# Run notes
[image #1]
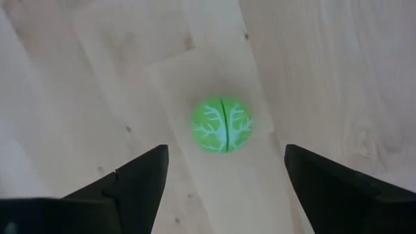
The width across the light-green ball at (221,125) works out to 0.048 m.
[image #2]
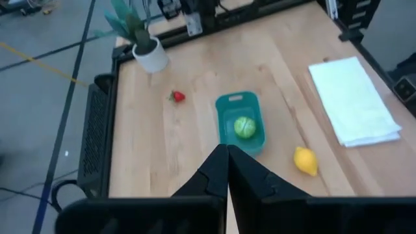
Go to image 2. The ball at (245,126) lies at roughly 0.480 m from the camera.
